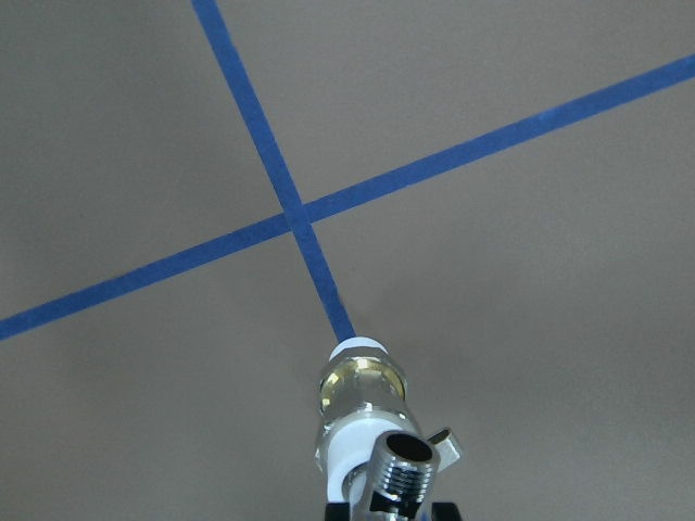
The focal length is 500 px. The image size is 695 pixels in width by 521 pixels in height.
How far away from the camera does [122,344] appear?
26.4 cm

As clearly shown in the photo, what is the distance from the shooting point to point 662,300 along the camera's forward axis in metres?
0.254

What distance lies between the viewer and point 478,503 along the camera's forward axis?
284mm

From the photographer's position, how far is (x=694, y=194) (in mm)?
240

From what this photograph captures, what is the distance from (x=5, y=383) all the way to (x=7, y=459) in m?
0.048

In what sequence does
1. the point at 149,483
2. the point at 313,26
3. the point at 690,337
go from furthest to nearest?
the point at 149,483 > the point at 690,337 > the point at 313,26

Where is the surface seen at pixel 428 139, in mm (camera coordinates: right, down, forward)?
(38, -56, 236)

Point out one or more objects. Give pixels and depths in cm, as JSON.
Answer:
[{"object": "silver threaded pipe", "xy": [404, 460], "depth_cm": 14.0}, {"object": "valve", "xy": [363, 381], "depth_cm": 21.6}]

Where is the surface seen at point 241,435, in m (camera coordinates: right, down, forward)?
(-0.059, 0.098, 0.276)

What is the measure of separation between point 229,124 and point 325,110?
0.045 metres

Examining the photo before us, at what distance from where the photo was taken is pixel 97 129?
0.236 meters

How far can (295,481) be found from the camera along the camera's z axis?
28.3 centimetres

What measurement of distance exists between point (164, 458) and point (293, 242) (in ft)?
0.477

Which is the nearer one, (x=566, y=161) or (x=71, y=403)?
(x=566, y=161)

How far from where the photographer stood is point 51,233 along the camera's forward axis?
9.81 inches

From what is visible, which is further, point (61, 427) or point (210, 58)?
point (61, 427)

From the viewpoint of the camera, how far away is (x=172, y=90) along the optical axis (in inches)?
9.12

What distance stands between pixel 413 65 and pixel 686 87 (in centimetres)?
12.6
